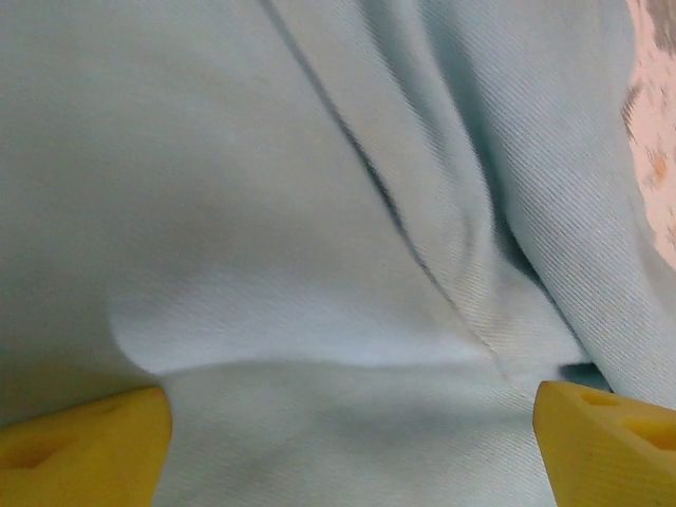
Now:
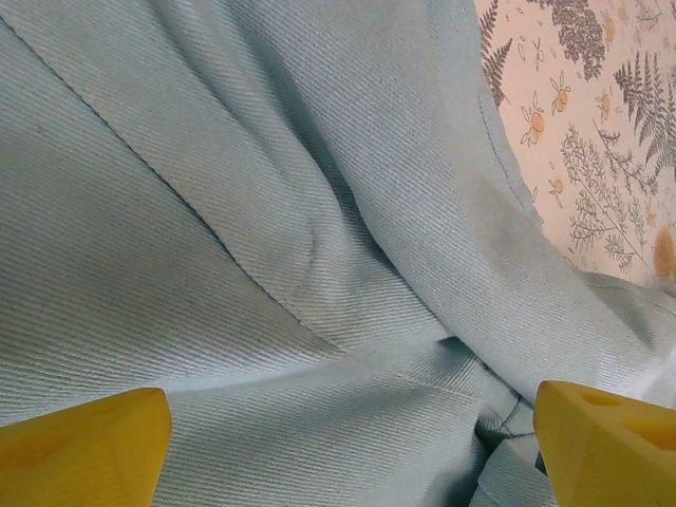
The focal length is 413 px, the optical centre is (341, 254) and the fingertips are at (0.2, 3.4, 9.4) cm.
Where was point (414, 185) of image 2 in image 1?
[582, 188]
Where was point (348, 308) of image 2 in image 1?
[495, 308]
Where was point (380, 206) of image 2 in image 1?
[540, 206]
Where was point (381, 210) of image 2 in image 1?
[540, 211]
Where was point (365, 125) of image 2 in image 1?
[543, 122]
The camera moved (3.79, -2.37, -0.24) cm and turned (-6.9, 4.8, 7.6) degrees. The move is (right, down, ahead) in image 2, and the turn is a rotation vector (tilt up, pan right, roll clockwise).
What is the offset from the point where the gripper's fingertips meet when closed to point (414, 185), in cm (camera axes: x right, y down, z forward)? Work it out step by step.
In image 1: (582, 188)
Lens distortion: small
Corrected for the turn = (582, 188) rotated by (6.9, -4.8, -7.6) degrees = (531, 111)
Parallax in x = 531 - 414 = 117 px
Pixels from centre = 531 - 341 = 190 px
Depth = (focal length * move right - pixels from centre * move ahead) / parallax = (413 * 3.79 - 190 * (-0.24)) / 117 = (1565.27 - (-45.6)) / 117 = 1610.87 / 117 = 13.8 cm
Right of the camera = (x - centre x) * depth / focal length = (414 - 341) * 13.8 / 413 = 2.4 cm
Down from the camera = (y - centre y) * depth / focal length = (185 - 254) * 13.8 / 413 = -2.3 cm
From the fingertips = (right, down, depth) - fingertips = (2.4, -2.3, 13.8) - (0.2, 3.4, 9.4) = (2.2, -5.7, 4.4) cm
Would the fingertips close on that exact spot? no
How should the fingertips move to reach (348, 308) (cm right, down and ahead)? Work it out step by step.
In image 1: (495, 308)
Lens distortion: small
Corrected for the turn = (495, 308) rotated by (6.9, -4.8, -7.6) degrees = (458, 239)
Parallax in x = 458 - 348 = 110 px
Pixels from centre = 458 - 341 = 117 px
Depth = (focal length * move right - pixels from centre * move ahead) / parallax = (413 * 3.79 - 117 * (-0.24)) / 110 = (1565.27 - (-28.08)) / 110 = 1593.35 / 110 = 14.5 cm
Right of the camera = (x - centre x) * depth / focal length = (348 - 341) * 14.5 / 413 = 0.2 cm
Down from the camera = (y - centre y) * depth / focal length = (308 - 254) * 14.5 / 413 = 1.9 cm
From the fingertips = (right, down, depth) - fingertips = (0.2, 1.9, 14.5) - (0.2, 3.4, 9.4) = (0.0, -1.5, 5.1) cm
Would the fingertips close on that exact spot? no
